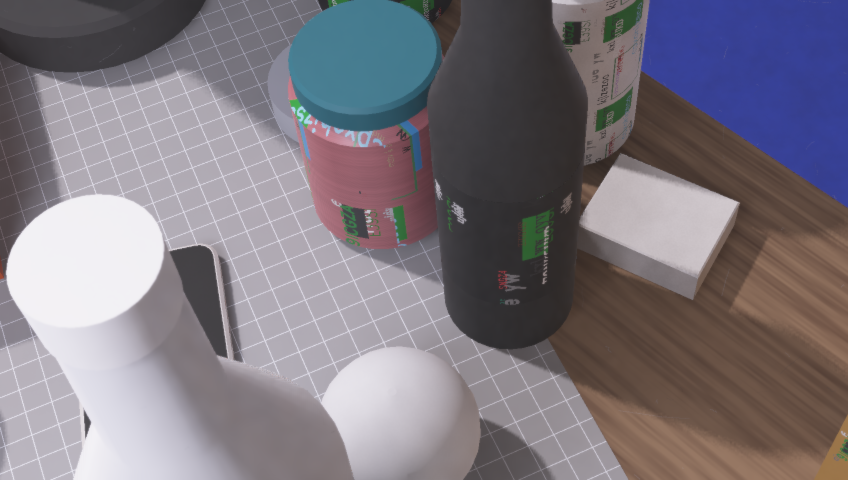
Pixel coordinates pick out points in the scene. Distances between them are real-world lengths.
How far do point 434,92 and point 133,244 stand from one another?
0.232m

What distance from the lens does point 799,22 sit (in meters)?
1.804

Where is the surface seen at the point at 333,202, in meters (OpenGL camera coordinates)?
(-0.041, 0.017, -0.565)

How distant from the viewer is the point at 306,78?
0.516 meters

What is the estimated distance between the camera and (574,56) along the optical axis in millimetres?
539

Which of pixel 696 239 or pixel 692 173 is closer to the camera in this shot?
pixel 696 239

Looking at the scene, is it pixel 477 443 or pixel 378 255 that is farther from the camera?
pixel 378 255

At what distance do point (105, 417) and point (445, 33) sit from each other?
17.38 inches

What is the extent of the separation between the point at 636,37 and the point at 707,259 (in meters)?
0.104

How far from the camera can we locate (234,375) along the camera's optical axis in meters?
0.296

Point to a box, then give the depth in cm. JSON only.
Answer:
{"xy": [656, 225], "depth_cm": 56.7}

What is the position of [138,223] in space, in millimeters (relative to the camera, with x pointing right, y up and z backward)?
(-55, 3, -239)

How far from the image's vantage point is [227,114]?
645mm

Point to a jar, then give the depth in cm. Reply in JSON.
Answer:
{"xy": [367, 120], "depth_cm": 51.0}

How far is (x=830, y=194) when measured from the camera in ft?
5.362

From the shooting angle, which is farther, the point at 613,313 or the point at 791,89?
the point at 791,89

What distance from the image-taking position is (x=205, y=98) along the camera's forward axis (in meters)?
0.652

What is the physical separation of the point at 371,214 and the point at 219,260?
8.2cm

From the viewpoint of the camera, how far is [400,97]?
1.666 ft
